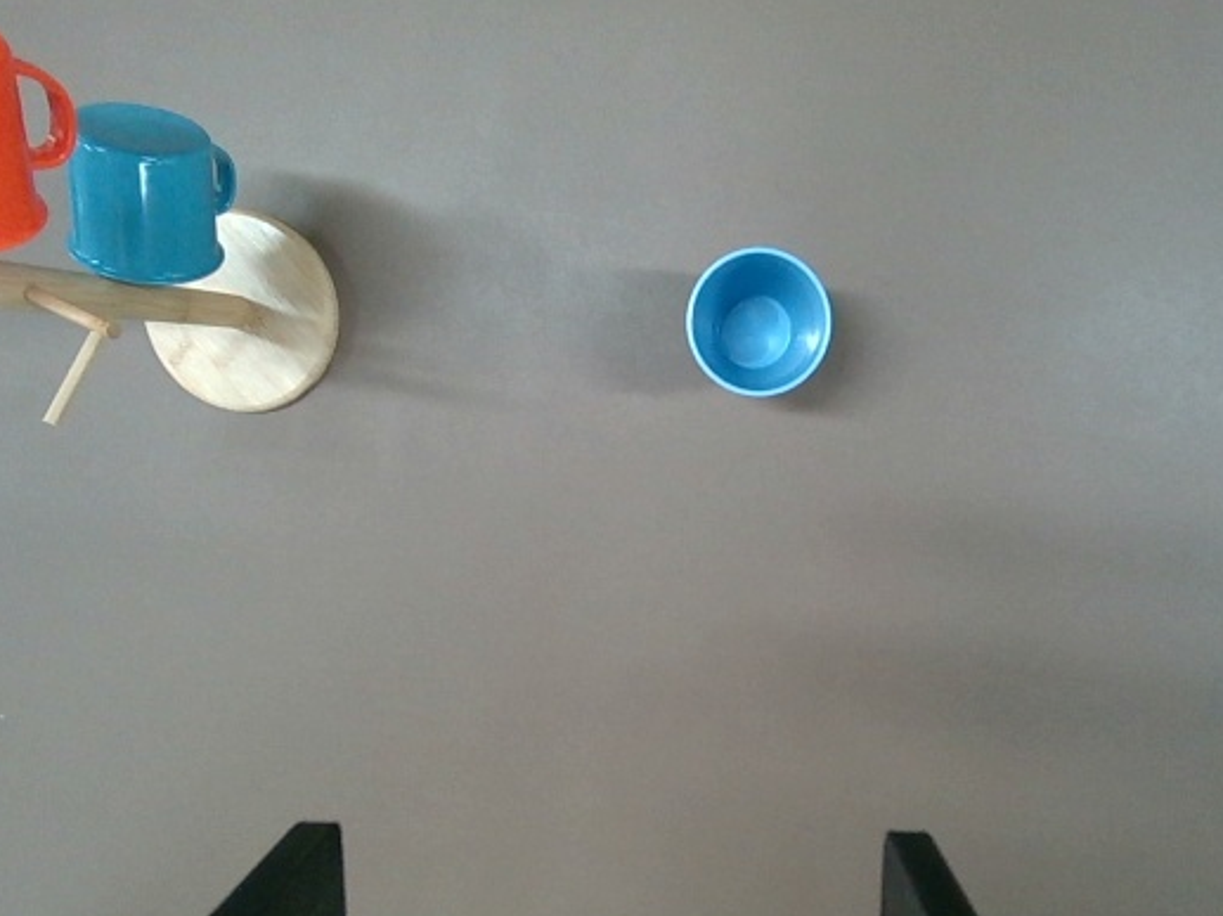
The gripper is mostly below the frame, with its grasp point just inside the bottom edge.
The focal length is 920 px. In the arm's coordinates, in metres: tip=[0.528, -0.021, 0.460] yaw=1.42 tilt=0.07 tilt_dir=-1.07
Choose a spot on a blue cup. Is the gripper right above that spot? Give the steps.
Blue cup: at (152, 183)
Where the gripper would land: (698, 535)
Error right in the image ~ -0.261 m
Error up in the image ~ 0.201 m
Image right, in the arm's axes = (cos(yaw), sin(yaw)) = (cos(1.42), sin(1.42)) = (0.150, 0.989)
Image up, in the arm's axes = (-sin(yaw), cos(yaw)) = (-0.989, 0.150)
Move = error right * image right + error up * image up = -0.261 * (0.150, 0.989) + 0.201 * (-0.989, 0.150) = (-0.238, -0.228) m
Target = tip + move = (0.528, -0.021) + (-0.238, -0.228) = (0.290, -0.249) m
Distance to move = sqrt((-0.238)**2 + (-0.228)**2) = 0.330 m
Lined up (within 0.02 m)? 0.330 >= 0.02, so no
